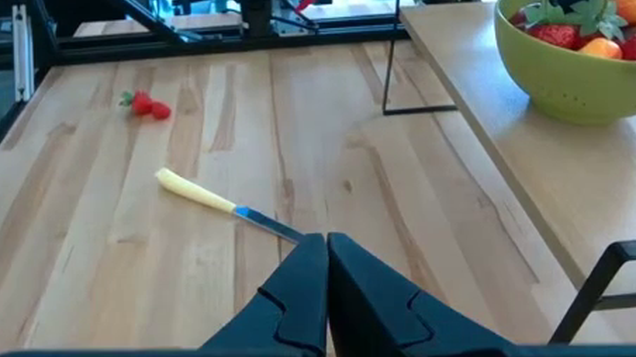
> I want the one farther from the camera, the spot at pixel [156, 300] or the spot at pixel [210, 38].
spot at pixel [210, 38]
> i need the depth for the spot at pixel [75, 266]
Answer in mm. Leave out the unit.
429
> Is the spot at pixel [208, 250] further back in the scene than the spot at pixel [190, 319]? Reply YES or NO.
YES.
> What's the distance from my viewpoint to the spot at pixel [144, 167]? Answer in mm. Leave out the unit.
543
